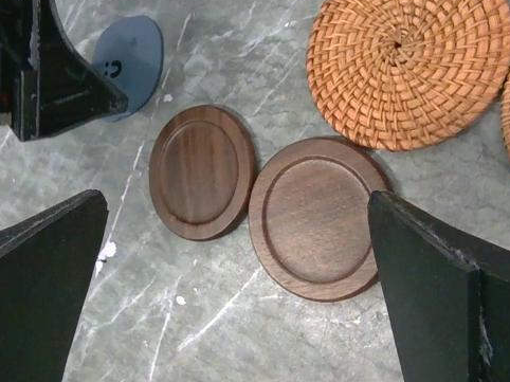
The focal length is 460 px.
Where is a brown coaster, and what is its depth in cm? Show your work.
Position in the image: (319, 181)
Edges: (305, 297), (326, 139)
Span in the image = √((326 − 305)² + (297 − 139)²) = 159 px
Physical span ≈ 8.8 cm
Distance from the camera = focal length × physical span / span in the image = 460 × 8.8 / 159 = 25.5 cm
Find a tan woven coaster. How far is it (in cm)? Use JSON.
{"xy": [412, 34], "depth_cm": 23.7}
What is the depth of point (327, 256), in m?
0.250
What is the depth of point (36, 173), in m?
0.421
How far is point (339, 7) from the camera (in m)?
0.262
